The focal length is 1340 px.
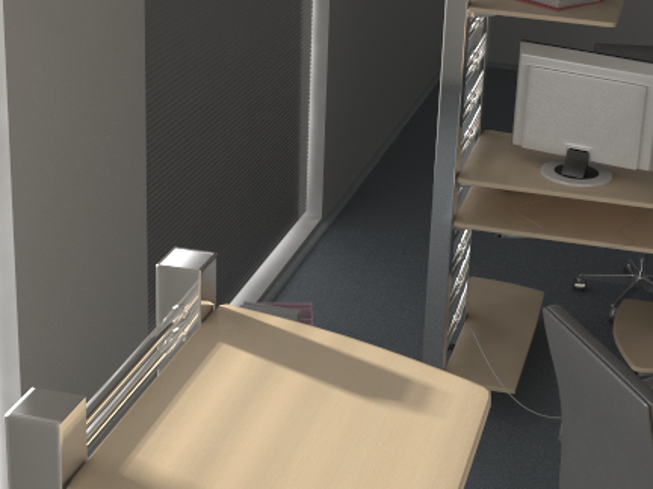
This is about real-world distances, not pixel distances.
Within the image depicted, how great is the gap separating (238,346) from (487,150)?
109 inches

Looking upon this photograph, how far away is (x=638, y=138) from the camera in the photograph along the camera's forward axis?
14.3 ft

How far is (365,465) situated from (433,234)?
2.79 meters

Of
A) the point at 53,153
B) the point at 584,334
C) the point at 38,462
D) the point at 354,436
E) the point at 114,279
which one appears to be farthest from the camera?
the point at 114,279

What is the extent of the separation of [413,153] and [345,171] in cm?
81

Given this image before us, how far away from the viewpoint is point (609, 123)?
14.4 ft

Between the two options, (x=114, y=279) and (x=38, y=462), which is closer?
(x=38, y=462)

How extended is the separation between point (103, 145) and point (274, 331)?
1813mm

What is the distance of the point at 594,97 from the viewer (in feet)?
14.3

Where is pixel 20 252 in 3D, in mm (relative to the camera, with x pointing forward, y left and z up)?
(3427, 749, -17)

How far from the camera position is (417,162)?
7.16 metres

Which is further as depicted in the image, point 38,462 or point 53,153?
point 53,153

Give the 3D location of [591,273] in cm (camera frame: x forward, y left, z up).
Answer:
(590, -118, -13)

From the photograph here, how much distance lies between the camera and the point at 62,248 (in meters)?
3.66

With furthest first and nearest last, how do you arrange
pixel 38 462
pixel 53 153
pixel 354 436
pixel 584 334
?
pixel 53 153, pixel 584 334, pixel 354 436, pixel 38 462

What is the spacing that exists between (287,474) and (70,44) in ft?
6.64

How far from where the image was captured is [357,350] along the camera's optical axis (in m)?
2.07

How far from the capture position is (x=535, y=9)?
419 cm

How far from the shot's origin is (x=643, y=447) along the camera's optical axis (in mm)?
2891

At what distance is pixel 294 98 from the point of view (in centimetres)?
580

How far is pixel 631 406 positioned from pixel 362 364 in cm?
105

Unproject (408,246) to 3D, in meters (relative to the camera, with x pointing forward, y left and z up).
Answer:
(6.12, -0.38, -0.01)
